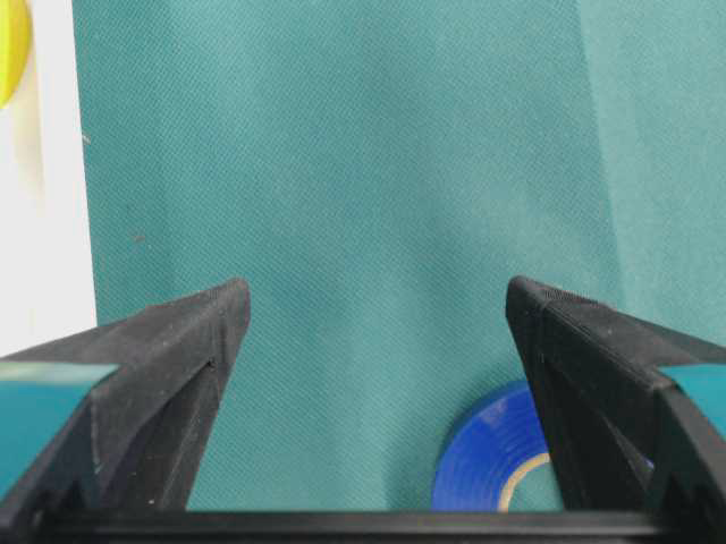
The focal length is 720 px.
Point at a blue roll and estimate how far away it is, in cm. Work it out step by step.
Location: (497, 444)
Edges: (457, 426), (520, 480)
Span in the image = sqrt((520 - 457)**2 + (480 - 426)**2) = 83 px
Physical span ~ 2.3 cm
Depth = focal length * physical span / span in the image = 720 * 2.3 / 83 = 20.0 cm
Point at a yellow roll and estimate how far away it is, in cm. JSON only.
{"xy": [20, 31], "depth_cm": 22.8}
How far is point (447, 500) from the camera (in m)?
0.207
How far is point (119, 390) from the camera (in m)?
0.105
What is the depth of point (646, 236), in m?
0.223
